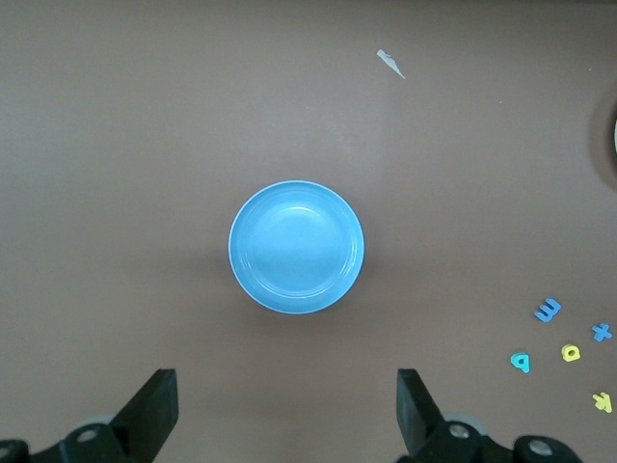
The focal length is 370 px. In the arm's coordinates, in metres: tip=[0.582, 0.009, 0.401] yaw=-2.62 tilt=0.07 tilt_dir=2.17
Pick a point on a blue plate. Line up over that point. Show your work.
Blue plate: at (296, 246)
Spot straight below the gripper: (303, 235)
Offset right in the picture ≈ -0.010 m
Offset up in the picture ≈ -0.016 m
Picture right, in the arm's axes = (cos(yaw), sin(yaw)) = (cos(-2.62), sin(-2.62)) = (-0.867, -0.498)
Picture up, in the arm's axes = (-sin(yaw), cos(yaw)) = (0.498, -0.867)
Move = offset right · picture right + offset up · picture up = -0.010 · (-0.867, -0.498) + (-0.016) · (0.498, -0.867) = (0.001, 0.019) m
Target = tip + move = (0.582, 0.009) + (0.001, 0.019) = (0.583, 0.028) m
Distance to move = √(0.001² + 0.019²) = 0.019 m
Already lined up (within 0.02 m)? 0.019 < 0.02, so yes
